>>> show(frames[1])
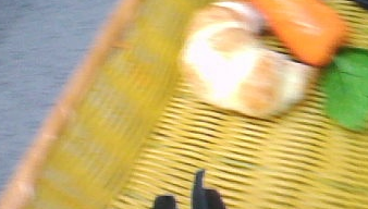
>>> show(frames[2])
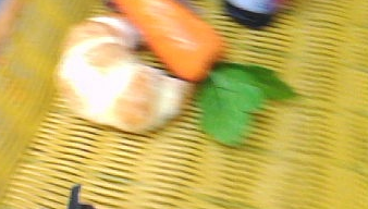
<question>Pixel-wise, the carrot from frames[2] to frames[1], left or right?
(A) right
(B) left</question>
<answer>(A)</answer>
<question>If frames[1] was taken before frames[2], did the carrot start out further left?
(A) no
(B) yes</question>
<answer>(A)</answer>
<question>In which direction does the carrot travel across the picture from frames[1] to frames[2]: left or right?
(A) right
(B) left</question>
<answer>(B)</answer>
